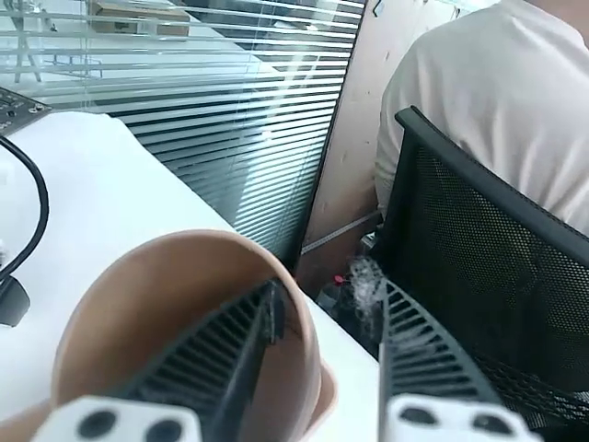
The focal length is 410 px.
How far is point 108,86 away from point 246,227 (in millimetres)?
557

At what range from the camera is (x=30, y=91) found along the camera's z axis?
0.593 m

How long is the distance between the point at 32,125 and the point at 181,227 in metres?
0.248

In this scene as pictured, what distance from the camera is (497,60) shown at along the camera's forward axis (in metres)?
0.467

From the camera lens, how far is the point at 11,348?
0.317 meters

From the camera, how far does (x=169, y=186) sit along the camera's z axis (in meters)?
0.522

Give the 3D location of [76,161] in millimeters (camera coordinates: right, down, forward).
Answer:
(-273, -72, 502)

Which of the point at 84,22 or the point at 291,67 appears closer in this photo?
the point at 84,22

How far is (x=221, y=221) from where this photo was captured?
19.71 inches

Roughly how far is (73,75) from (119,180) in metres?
0.239

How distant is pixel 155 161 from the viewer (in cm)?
55.2

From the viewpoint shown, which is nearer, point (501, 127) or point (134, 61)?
point (501, 127)

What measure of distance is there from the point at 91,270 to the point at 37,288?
46mm

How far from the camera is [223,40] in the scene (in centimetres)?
76.2

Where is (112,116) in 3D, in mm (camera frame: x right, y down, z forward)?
(-317, -174, 692)

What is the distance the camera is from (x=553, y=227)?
0.418 metres

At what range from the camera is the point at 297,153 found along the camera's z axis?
1.090 m

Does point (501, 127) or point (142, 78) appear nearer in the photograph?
point (501, 127)

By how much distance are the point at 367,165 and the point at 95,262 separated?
0.901 m

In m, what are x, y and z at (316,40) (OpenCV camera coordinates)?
(0.027, -0.387, 0.895)

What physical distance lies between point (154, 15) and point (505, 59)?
517 millimetres
